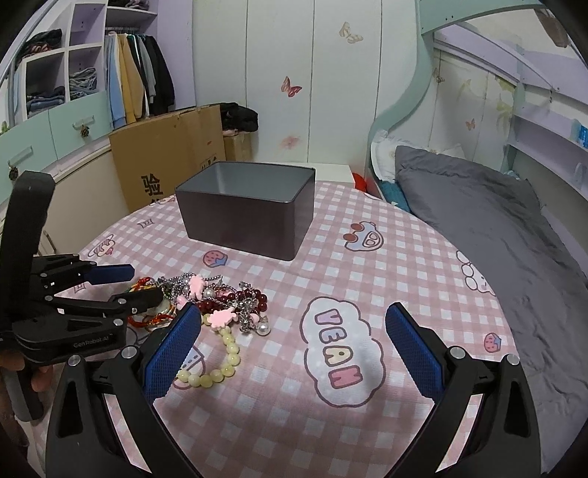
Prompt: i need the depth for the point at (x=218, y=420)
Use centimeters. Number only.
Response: 10.8

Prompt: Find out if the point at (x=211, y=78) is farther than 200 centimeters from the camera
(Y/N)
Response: N

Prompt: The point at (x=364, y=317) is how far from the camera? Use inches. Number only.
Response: 7.0

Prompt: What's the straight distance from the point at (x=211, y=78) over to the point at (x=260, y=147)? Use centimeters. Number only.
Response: 56.9

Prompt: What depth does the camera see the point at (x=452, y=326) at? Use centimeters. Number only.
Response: 16.1

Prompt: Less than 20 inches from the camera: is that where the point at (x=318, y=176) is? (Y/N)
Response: N

